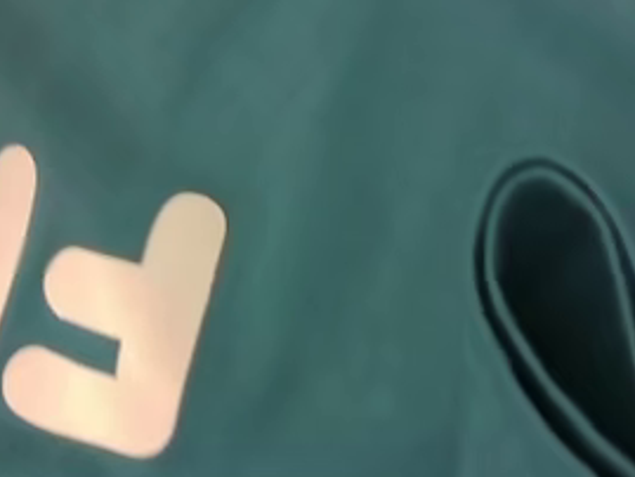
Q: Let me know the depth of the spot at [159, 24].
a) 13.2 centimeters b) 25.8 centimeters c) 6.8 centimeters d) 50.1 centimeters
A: b
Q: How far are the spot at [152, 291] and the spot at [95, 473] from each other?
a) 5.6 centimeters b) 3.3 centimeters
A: b
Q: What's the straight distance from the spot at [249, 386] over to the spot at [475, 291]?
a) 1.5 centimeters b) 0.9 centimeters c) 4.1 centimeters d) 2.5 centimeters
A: c
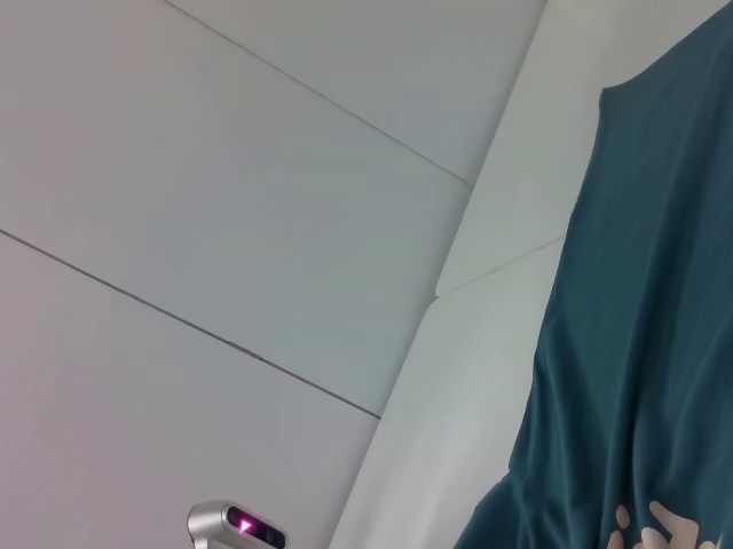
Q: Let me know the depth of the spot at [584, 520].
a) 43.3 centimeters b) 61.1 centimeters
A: a
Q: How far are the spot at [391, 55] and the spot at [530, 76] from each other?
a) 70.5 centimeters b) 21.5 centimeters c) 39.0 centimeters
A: b
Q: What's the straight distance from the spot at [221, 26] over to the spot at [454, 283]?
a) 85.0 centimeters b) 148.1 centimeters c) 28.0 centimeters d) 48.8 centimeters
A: d
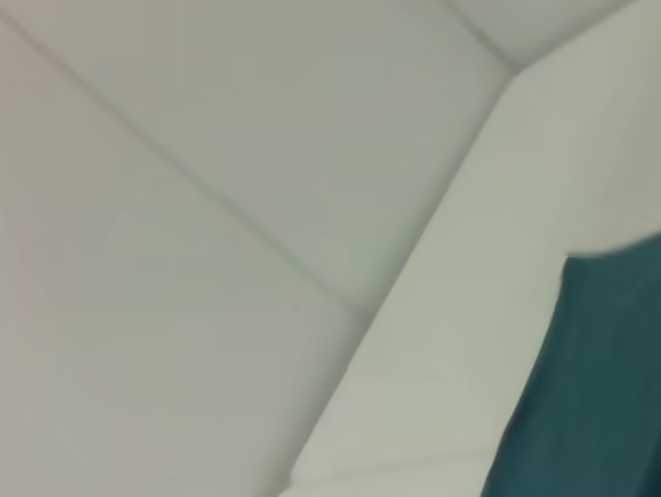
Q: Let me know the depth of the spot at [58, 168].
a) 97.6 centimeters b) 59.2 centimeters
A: a
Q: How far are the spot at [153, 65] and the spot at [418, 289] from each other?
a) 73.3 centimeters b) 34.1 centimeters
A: b
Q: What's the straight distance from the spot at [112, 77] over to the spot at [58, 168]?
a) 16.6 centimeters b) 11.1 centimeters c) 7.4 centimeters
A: b
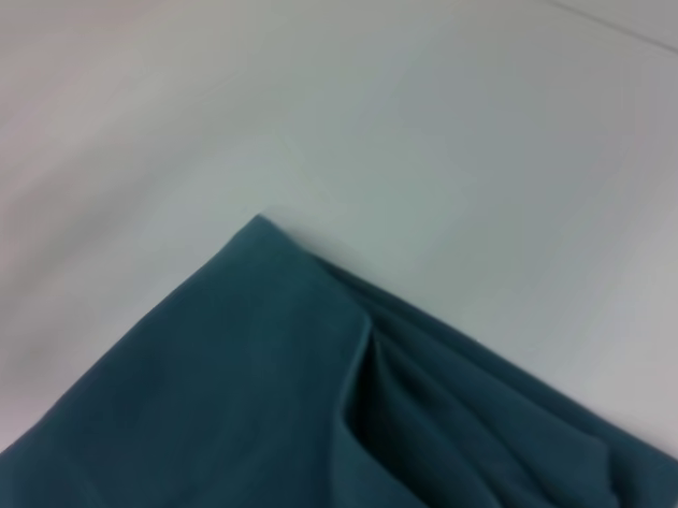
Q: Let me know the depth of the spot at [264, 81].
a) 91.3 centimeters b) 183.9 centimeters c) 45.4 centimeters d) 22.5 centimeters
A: c
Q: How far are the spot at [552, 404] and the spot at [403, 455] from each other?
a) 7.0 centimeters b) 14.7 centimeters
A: a
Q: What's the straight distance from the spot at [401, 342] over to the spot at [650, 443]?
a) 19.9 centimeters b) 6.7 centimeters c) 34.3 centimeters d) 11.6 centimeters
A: d
